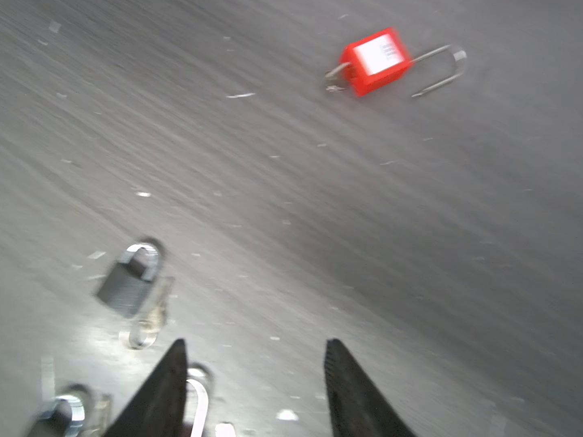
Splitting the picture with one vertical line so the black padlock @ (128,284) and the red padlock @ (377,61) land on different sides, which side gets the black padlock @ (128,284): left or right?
Left
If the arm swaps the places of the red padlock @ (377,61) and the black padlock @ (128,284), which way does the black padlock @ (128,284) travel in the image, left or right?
Right
